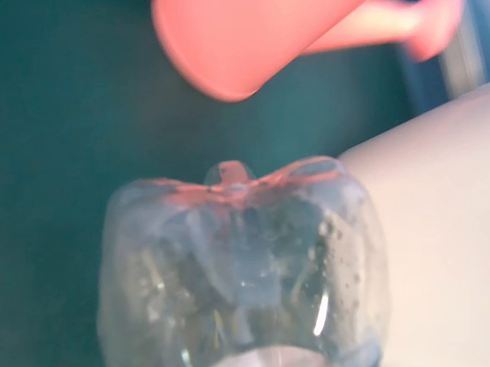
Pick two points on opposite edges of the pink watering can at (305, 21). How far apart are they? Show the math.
Real size ≈ 20.2 cm
Edges: (153, 21), (459, 21)
Size in the image = 459 - 153 = 306 px
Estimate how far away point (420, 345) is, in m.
0.204
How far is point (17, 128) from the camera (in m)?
0.136
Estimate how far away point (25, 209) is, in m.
0.134
